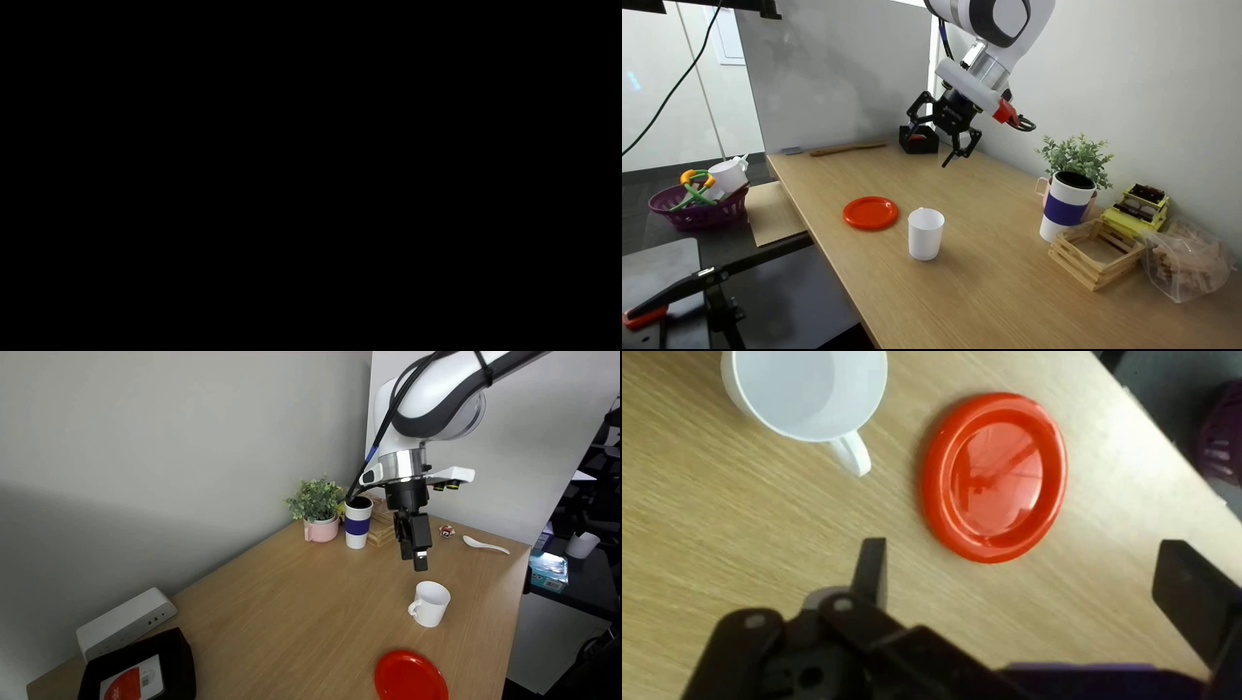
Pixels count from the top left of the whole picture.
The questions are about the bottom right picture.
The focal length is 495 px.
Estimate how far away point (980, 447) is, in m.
0.375
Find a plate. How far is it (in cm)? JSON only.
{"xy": [997, 478], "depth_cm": 38.8}
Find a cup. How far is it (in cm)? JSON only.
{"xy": [805, 366], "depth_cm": 29.8}
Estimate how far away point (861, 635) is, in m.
0.103
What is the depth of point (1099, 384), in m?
0.429
